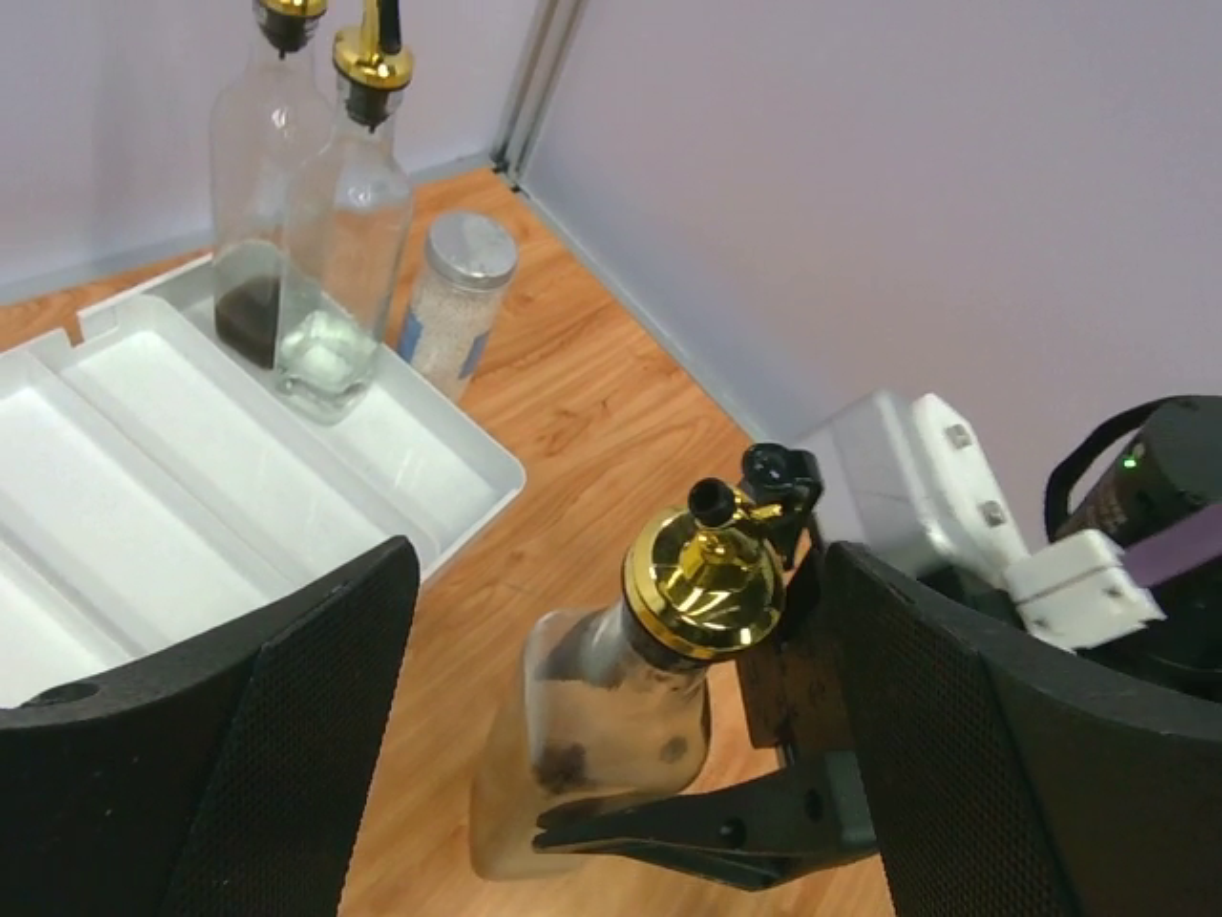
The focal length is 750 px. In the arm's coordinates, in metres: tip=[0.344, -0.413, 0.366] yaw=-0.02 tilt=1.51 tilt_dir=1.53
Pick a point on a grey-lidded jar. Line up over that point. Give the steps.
Grey-lidded jar: at (455, 297)
Where the gripper would land: (379, 850)
Error right in the image ≈ -0.030 m (measured parallel to the ground, though from here the point appears right of the landing spot)
Error up in the image ≈ 0.291 m
Image right, in the arm's axes = (cos(yaw), sin(yaw)) = (cos(-0.02), sin(-0.02)) = (1.000, -0.020)
Image up, in the arm's axes = (-sin(yaw), cos(yaw)) = (0.020, 1.000)
Move = error right × image right + error up × image up = -0.030 × (1.000, -0.020) + 0.291 × (0.020, 1.000) = (-0.024, 0.292) m
Goal = tip + move = (0.344, -0.413) + (-0.024, 0.292) = (0.320, -0.121) m
Distance to move = √((-0.024)² + 0.292²) = 0.293 m
Lined up before moving (within 0.02 m)? 0.293 ≥ 0.02, so no
